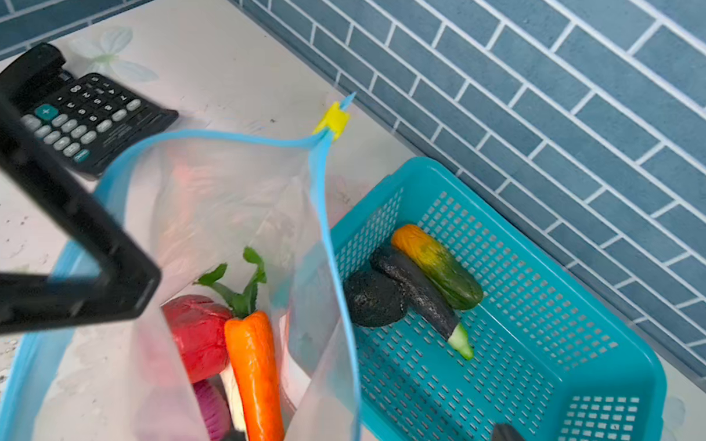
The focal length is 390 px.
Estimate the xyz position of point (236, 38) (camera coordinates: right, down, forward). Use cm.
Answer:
(-18.3, -27.0, 63.1)

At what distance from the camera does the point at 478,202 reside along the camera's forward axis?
45.2cm

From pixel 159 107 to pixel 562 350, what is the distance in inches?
22.33

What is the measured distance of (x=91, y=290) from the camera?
0.333 ft

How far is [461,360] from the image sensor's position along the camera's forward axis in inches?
18.38

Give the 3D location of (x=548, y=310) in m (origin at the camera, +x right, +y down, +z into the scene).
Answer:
(0.232, 0.099, 0.456)

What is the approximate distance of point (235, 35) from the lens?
24.90 inches

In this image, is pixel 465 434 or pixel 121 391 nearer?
pixel 121 391

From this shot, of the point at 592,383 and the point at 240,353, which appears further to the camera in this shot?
the point at 592,383

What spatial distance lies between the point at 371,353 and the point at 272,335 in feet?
0.569

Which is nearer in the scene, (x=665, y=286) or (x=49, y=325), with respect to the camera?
(x=49, y=325)

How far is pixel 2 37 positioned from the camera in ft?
1.760

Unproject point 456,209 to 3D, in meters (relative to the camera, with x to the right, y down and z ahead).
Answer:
(0.125, -0.011, 0.468)

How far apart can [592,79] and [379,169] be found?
28.0 centimetres

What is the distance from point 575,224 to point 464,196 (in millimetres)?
213

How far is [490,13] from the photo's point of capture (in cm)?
45.5

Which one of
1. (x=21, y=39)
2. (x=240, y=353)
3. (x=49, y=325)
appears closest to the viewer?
(x=49, y=325)

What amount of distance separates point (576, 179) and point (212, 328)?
1.541 ft

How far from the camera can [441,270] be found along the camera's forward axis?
1.530 ft

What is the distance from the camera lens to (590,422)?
16.71 inches

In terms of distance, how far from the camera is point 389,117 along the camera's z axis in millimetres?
644

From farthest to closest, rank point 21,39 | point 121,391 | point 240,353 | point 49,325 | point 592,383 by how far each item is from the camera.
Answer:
point 21,39
point 592,383
point 121,391
point 240,353
point 49,325

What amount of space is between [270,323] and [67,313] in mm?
216
